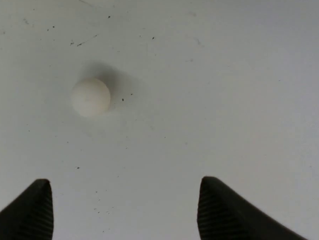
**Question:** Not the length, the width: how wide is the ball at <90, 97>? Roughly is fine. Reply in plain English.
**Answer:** A gripper closing on the ball at <90, 97> needs an opening of about 4 centimetres.

